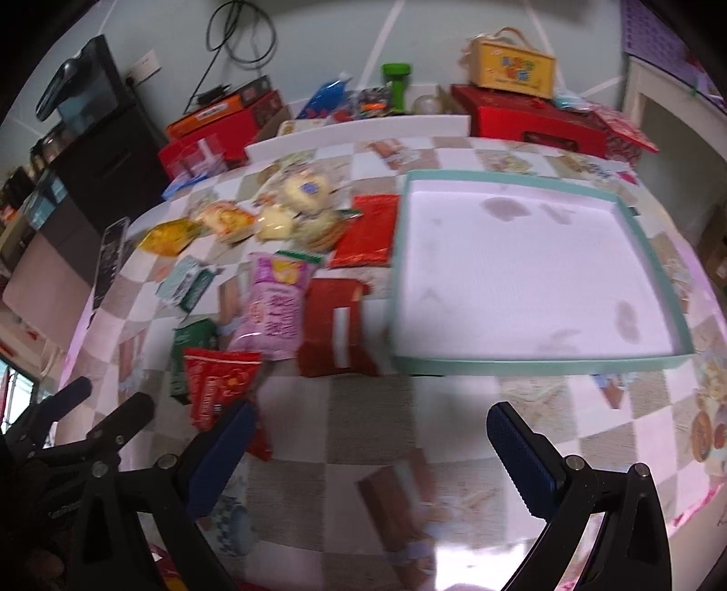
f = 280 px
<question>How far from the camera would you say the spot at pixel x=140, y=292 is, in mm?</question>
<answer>About 307 mm</answer>
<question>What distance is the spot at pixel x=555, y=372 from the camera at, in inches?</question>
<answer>About 6.7 in</answer>
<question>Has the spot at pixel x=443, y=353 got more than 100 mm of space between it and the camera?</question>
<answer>Yes</answer>
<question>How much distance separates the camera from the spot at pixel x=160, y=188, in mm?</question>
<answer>About 527 mm</answer>
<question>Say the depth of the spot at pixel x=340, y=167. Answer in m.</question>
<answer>About 0.361 m</answer>
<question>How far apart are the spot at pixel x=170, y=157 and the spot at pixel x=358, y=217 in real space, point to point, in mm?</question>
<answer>About 641 mm</answer>
